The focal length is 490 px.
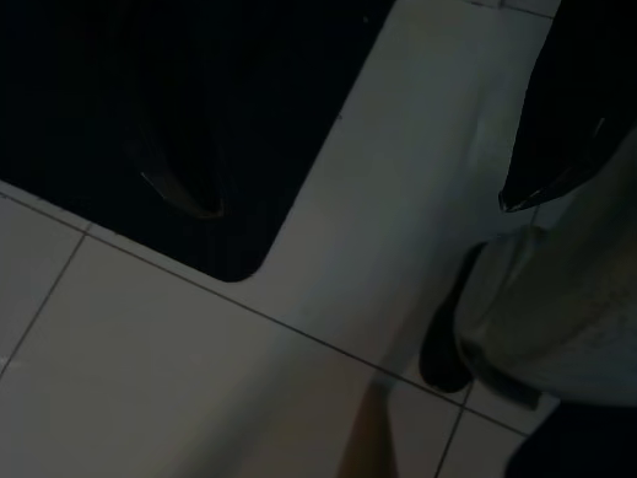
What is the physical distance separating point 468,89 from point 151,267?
19.72 inches

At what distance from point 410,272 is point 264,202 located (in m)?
0.220

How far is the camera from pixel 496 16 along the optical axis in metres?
0.708

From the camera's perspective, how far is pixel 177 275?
666 mm

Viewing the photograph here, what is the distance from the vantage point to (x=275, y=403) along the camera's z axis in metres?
0.594

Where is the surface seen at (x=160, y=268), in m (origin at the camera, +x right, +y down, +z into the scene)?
(-0.219, 0.041, 0.673)

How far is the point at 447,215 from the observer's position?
627 millimetres

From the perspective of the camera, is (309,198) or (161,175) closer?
(161,175)

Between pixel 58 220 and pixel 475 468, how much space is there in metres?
0.660

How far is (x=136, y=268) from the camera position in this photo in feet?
2.227

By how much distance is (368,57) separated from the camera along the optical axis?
721mm

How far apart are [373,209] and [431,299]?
140 mm

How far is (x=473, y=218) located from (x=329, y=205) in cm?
18.7

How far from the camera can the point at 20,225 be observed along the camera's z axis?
2.402 ft

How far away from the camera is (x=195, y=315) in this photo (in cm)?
64.5

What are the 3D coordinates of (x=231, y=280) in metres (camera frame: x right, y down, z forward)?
(-0.116, 0.056, 0.649)

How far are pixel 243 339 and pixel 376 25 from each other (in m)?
0.489

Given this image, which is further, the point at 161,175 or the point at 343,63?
the point at 343,63

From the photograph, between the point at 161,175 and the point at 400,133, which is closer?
the point at 161,175

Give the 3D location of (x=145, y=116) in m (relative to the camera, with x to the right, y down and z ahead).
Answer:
(-0.027, -0.019, 0.077)

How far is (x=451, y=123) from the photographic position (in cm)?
66.6
